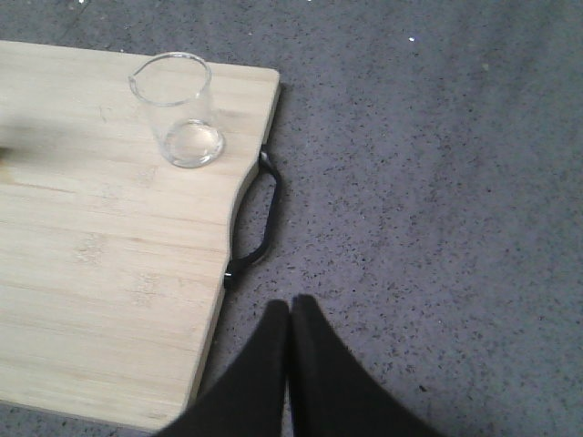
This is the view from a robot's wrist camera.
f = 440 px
[INFO] distance camera to the black handle: 295 millimeters
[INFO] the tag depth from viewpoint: not in this picture
[INFO] the spot at pixel 113,406 z-depth: 217 millimeters
[INFO] the spot at pixel 232,267 camera distance: 266 millimeters
